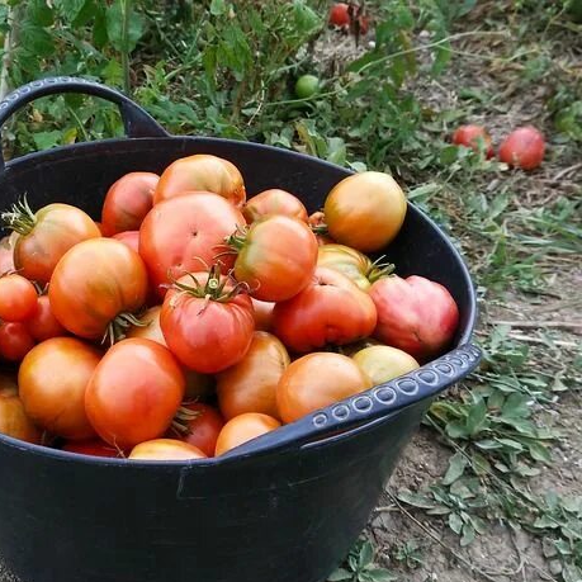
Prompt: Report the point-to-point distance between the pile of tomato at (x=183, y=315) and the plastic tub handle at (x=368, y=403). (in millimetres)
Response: 166 millimetres.

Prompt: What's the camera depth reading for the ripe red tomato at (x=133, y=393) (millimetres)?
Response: 826 millimetres.

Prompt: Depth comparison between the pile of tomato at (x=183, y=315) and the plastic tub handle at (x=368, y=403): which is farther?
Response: The pile of tomato.

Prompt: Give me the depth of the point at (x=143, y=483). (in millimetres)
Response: 763 millimetres.

